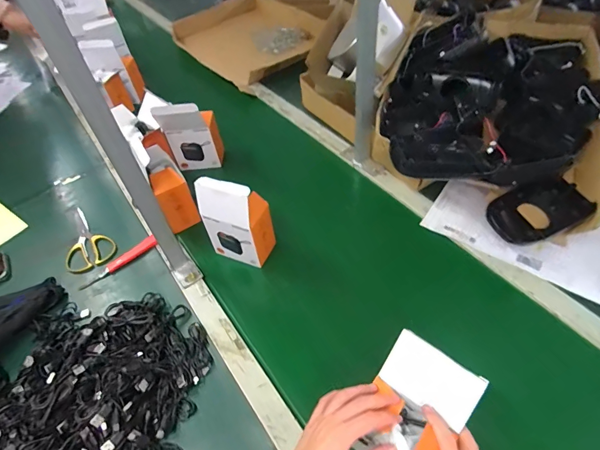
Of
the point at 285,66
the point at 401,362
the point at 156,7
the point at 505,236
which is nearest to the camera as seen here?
the point at 401,362

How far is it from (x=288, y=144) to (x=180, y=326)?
52.6cm

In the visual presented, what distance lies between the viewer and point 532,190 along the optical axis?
0.623 meters

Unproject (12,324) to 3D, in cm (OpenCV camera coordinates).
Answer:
(-45.7, 15.9, 59.2)

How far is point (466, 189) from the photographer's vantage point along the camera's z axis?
0.740m

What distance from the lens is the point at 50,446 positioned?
0.481 meters

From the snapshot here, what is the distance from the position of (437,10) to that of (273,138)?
1.408 m

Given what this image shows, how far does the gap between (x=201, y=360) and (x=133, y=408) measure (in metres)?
0.105

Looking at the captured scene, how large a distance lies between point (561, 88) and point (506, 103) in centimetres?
11.1

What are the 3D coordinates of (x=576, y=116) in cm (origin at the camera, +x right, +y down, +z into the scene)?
(49.5, -19.5, 66.5)

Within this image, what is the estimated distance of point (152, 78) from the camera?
132.7 cm

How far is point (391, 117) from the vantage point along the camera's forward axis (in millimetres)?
725

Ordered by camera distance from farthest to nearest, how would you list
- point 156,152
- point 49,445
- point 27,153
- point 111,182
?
point 27,153
point 111,182
point 156,152
point 49,445

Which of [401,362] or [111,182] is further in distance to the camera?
[111,182]

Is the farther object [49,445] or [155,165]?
[155,165]

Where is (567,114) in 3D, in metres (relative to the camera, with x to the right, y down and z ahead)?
(0.475, -0.196, 0.660)

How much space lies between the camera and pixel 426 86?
0.740 meters

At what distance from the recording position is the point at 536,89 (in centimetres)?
69.4

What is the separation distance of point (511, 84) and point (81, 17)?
133.1 centimetres

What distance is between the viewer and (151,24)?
186.0 cm

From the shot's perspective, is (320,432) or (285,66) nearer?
(320,432)

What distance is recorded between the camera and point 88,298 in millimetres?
662

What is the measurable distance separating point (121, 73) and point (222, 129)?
334 mm
